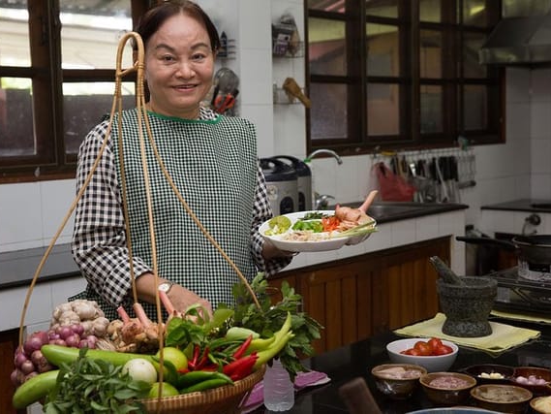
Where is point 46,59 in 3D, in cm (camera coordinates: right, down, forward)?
(-101, -65, 351)

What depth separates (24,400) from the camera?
48.6 inches

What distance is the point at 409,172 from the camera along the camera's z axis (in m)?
5.30

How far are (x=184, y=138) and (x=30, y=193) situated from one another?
158 centimetres

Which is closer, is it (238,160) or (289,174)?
(238,160)

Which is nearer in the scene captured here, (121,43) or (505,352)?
(121,43)

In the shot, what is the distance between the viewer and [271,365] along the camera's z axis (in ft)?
4.99

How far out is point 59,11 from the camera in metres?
3.55

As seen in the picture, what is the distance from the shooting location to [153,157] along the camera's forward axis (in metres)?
1.99

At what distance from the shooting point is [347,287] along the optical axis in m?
4.08

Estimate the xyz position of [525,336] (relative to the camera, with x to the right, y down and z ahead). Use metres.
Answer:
(0.71, 0.37, 2.27)

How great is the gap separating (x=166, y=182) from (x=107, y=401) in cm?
89

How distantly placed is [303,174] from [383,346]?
1.94 meters

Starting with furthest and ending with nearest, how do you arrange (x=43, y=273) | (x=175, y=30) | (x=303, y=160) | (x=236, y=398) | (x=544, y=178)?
(x=544, y=178) → (x=303, y=160) → (x=43, y=273) → (x=175, y=30) → (x=236, y=398)

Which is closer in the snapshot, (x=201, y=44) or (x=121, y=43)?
(x=121, y=43)

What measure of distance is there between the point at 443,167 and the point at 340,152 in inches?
40.0

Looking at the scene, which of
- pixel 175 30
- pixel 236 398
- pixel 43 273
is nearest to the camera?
pixel 236 398

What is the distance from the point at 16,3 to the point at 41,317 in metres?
1.45

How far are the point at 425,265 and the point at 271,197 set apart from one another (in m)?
1.26

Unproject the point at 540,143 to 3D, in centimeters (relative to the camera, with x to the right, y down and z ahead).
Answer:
(213, -51, 644)

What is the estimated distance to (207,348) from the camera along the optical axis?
1.31 meters

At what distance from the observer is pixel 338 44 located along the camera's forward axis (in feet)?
16.4

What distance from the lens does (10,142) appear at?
3.46 m
